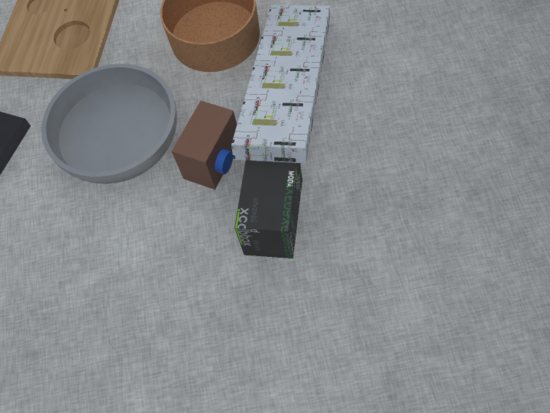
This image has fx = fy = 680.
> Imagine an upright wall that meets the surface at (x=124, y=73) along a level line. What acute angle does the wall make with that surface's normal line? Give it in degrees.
82 deg.
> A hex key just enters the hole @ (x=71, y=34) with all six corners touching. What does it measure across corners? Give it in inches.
1.7 inches.
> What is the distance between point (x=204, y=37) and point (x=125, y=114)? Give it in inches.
5.1 inches.
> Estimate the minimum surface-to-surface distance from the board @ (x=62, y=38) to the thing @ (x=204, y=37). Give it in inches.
3.0 inches.
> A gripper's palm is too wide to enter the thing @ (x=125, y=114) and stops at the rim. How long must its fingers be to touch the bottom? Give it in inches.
0.9 inches.
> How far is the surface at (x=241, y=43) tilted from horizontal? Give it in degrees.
89 deg.
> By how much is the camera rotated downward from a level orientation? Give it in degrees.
62 deg.
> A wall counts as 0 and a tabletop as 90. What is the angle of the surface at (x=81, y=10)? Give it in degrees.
90 deg.
